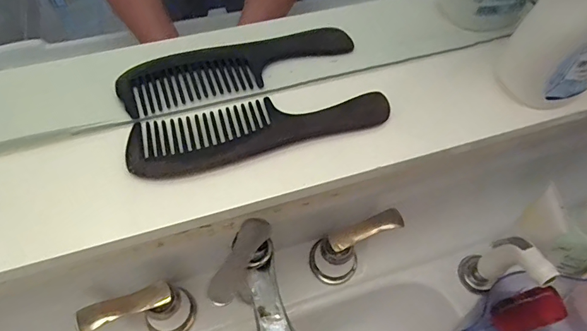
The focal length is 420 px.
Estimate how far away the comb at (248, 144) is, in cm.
31.3
